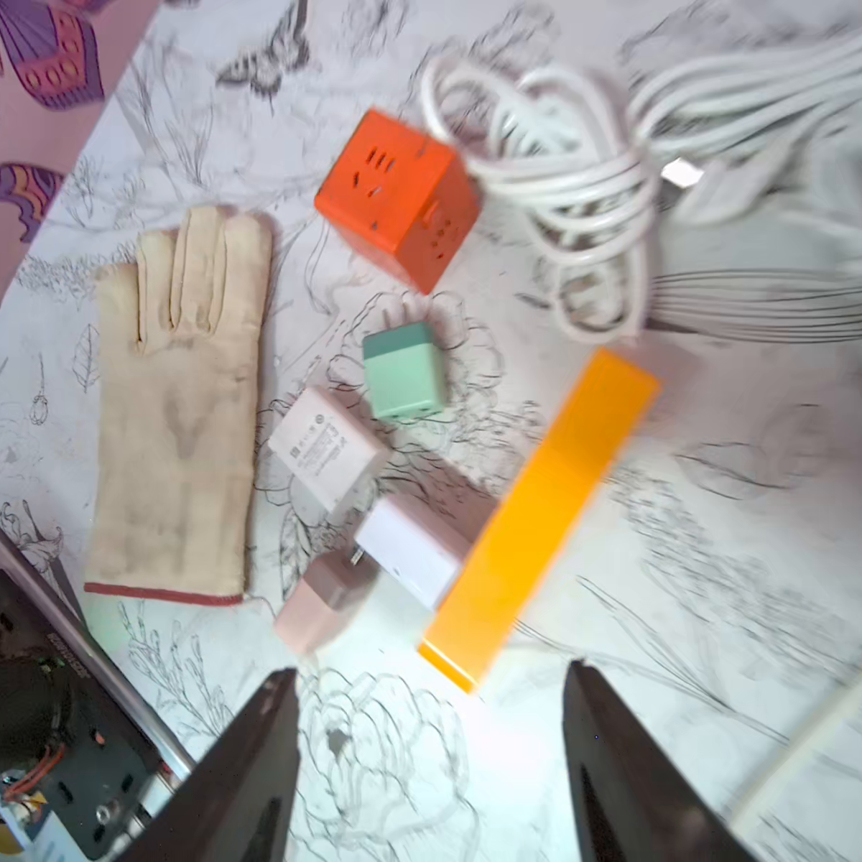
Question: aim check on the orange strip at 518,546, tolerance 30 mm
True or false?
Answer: False.

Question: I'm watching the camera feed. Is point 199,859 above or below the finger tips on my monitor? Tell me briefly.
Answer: In the 2D image, point 199,859 is below the finger tips.

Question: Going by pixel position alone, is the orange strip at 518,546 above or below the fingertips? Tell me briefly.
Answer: The orange strip at 518,546 appears above the fingertips in the camera image.

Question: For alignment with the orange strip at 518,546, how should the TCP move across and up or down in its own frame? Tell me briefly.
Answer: It's 37 mm right and 53 mm down.

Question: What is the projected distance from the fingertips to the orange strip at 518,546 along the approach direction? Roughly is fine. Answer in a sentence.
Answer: To be level with the orange strip at 518,546, the gripper must still advance 106 mm.

